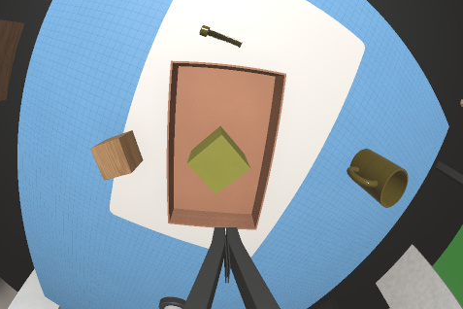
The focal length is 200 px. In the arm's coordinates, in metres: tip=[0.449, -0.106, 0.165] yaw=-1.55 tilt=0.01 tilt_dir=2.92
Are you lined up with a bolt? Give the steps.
Bolt: at (217, 36)
Where the gripper would land: (221, 175)
Gap right in the picture ≈ -0.006 m
Gap up in the picture ≈ 0.180 m
Picture right, in the arm's axes = (cos(yaw), sin(yaw)) = (cos(-1.55), sin(-1.55)) = (0.021, -1.000)
Picture up, in the arm's axes = (-sin(yaw), cos(yaw)) = (1.000, 0.021)
Move = gap right × picture right + gap up × picture up = -0.006 × (0.021, -1.000) + 0.180 × (1.000, 0.021) = (0.180, 0.010) m
New position = tip + move = (0.449, -0.106) + (0.180, 0.010) = (0.629, -0.096) m
Distance to move = √(0.180² + 0.010²) = 0.180 m
Lined up (within 0.02 m)? 0.180 ≥ 0.02, so no
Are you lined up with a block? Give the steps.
Block: at (217, 160)
Where the gripper would land: (221, 175)
Gap right in the picture ≈ -0.005 m
Gap up in the picture ≈ 0.019 m
Picture right, in the arm's axes = (cos(yaw), sin(yaw)) = (cos(-1.55), sin(-1.55)) = (0.021, -1.000)
Picture up, in the arm's axes = (-sin(yaw), cos(yaw)) = (1.000, 0.021)
Move = gap right × picture right + gap up × picture up = -0.005 × (0.021, -1.000) + 0.019 × (1.000, 0.021) = (0.019, 0.005) m
New position = tip + move = (0.449, -0.106) + (0.019, 0.005) = (0.468, -0.101) m
Distance to move = √(0.019² + 0.005²) = 0.01965 m
Lined up (within 0.02 m)? 0.01965 < 0.02, so yes
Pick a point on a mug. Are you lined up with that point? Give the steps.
Mug: at (380, 174)
Where the gripper would land: (221, 175)
Gap right in the picture ≈ 0.246 m
Gap up in the picture ≈ 0.010 m
Picture right, in the arm's axes = (cos(yaw), sin(yaw)) = (cos(-1.55), sin(-1.55)) = (0.021, -1.000)
Picture up, in the arm's axes = (-sin(yaw), cos(yaw)) = (1.000, 0.021)
Move = gap right × picture right + gap up × picture up = 0.246 × (0.021, -1.000) + 0.010 × (1.000, 0.021) = (0.015, -0.246) m
New position = tip + move = (0.449, -0.106) + (0.015, -0.246) = (0.464, -0.352) m
Distance to move = √(0.015² + (-0.246)²) = 0.246 m
Lined up (within 0.02 m)? 0.246 ≥ 0.02, so no
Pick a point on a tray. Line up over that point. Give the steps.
Tray: at (243, 121)
Where the gripper would land: (221, 175)
Gap right in the picture ≈ 0.032 m
Gap up in the picture ≈ 0.058 m
Picture right, in the arm's axes = (cos(yaw), sin(yaw)) = (cos(-1.55), sin(-1.55)) = (0.021, -1.000)
Picture up, in the arm's axes = (-sin(yaw), cos(yaw)) = (1.000, 0.021)
Move = gap right × picture right + gap up × picture up = 0.032 × (0.021, -1.000) + 0.058 × (1.000, 0.021) = (0.059, -0.031) m
New position = tip + move = (0.449, -0.106) + (0.059, -0.031) = (0.508, -0.137) m
Distance to move = √(0.059² + (-0.031)²) = 0.067 m
Lined up before the move (within 0.02 m)? 0.067 ≥ 0.02, so no
